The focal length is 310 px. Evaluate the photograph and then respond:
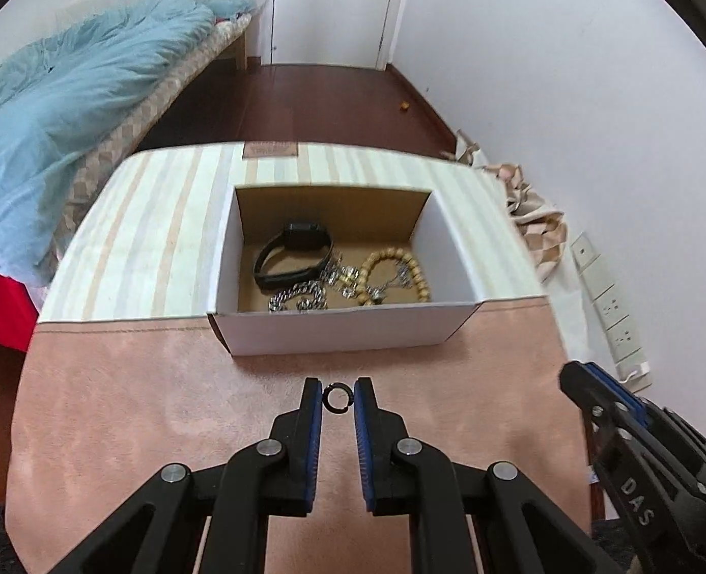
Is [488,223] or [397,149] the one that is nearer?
[488,223]

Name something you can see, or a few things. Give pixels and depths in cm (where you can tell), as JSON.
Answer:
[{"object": "striped cloth", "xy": [149, 234], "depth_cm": 27.8}, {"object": "small dark ring", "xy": [325, 398]}, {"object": "pink cloth", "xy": [129, 417], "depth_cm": 18.0}, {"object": "cardboard box", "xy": [333, 331], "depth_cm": 20.5}]

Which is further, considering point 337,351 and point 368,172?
point 368,172

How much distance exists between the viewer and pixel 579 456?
0.218m

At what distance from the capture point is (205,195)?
32.0 centimetres

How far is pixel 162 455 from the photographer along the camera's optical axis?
0.171m

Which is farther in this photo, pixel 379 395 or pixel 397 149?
pixel 397 149

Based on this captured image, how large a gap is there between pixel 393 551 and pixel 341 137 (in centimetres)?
139.7

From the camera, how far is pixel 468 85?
1.124 m

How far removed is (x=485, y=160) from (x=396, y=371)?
37.11 inches

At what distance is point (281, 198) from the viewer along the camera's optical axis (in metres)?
0.251

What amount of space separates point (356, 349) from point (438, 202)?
0.142 meters

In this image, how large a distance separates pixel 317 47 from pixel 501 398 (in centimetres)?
244.6

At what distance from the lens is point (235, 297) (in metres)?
0.240

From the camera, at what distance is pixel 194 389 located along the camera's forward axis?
20.5 centimetres

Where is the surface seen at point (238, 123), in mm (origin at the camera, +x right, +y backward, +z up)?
(-521, -1248, 776)

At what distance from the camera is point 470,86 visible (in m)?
1.112

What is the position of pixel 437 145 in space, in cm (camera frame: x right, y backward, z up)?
(41.8, -138.1, 69.4)
